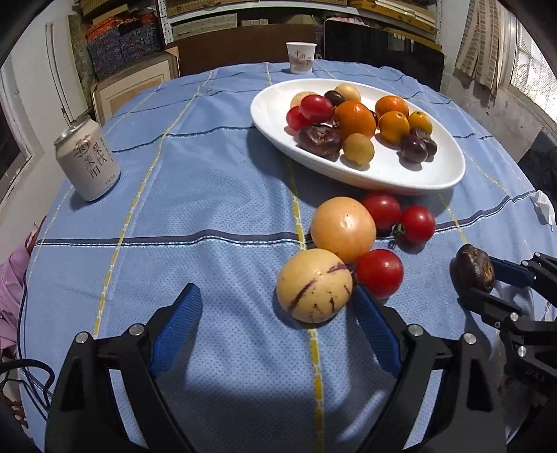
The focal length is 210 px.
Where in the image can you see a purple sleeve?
[14,278]

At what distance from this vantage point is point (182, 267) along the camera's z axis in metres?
0.138

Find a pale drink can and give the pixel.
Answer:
[87,163]

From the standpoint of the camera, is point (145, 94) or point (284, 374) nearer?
point (284, 374)

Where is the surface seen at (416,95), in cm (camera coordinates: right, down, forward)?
(32.0, -30.4, 33.4)

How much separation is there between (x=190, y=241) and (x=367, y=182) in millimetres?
134

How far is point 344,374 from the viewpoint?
0.094 m

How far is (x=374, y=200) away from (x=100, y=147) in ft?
0.886

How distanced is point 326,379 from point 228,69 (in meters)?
0.666

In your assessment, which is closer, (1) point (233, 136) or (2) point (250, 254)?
(2) point (250, 254)

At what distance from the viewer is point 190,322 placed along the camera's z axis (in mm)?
97

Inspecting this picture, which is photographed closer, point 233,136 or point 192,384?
point 192,384

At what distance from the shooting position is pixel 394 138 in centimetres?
19.6

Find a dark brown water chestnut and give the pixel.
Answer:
(475, 267)

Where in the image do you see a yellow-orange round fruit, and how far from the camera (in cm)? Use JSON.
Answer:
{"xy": [343, 228], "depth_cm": 12.3}

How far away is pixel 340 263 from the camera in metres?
0.106

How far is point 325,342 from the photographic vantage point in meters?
0.106

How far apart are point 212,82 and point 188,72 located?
2.888ft

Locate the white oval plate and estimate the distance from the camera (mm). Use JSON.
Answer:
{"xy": [271, 101], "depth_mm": 231}

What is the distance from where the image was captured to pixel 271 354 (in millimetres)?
104

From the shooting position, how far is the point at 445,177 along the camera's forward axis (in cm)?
16.1

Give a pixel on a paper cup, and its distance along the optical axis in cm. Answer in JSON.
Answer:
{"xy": [301, 58], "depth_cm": 37.7}

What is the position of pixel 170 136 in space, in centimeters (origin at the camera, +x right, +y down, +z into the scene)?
(-14.2, -12.6, 24.5)
